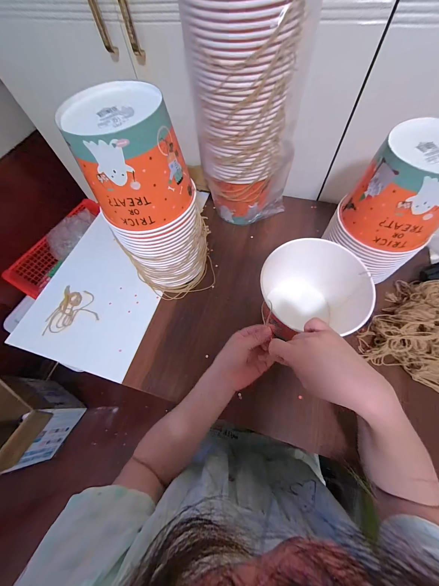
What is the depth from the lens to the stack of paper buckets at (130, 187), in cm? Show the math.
Edges: (96, 85), (198, 282)
Physical span across the line of sight ≈ 40.4 cm
Apparent span = sqrt((198 - 96)^2 + (282 - 85)^2) = 222 px
Focal length ≈ 220 px
Distance from the camera = focal length * physical span / apparent span = 220 * 40.4 / 222 = 40.0 cm
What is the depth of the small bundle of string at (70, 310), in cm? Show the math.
Edges: (46, 319), (99, 319)
Physical span across the line of sight ≈ 11.9 cm
Apparent span = 99 - 46 = 53 px
Distance from the camera = focal length * physical span / apparent span = 220 * 11.9 / 53 = 49.4 cm
